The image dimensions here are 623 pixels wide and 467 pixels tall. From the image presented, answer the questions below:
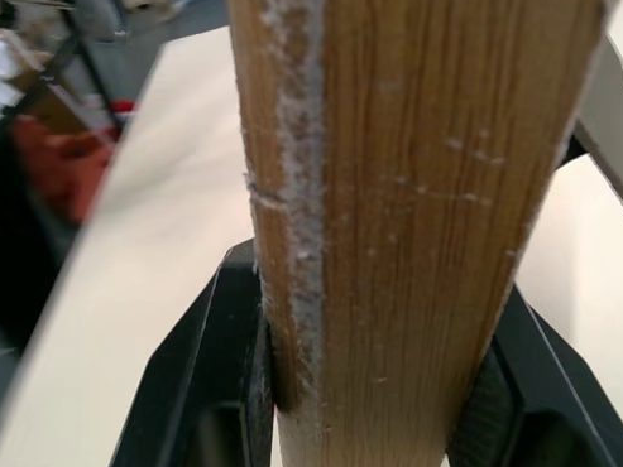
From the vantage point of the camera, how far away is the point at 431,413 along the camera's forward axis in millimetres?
67

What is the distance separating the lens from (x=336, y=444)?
0.072 m

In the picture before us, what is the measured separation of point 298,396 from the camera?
0.220 feet

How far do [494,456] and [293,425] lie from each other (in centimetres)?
2.9

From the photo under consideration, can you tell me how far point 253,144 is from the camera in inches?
2.15

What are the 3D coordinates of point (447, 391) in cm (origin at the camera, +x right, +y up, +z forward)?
(1.8, -2.0, 6.5)

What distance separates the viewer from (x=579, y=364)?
66 millimetres

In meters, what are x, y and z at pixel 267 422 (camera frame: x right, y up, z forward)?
(-0.006, -0.027, 0.072)

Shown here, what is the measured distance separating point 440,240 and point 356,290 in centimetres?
1.1

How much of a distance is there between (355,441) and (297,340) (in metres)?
0.021

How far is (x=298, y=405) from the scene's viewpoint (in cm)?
6.9

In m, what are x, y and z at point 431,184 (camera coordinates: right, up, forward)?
(0.012, 0.005, 0.050)

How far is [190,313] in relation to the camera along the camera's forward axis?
2.78 inches

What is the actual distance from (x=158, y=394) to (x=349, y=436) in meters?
0.027

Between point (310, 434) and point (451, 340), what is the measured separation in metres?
0.027

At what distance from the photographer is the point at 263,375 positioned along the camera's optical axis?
0.066 metres

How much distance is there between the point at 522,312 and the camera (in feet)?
0.239
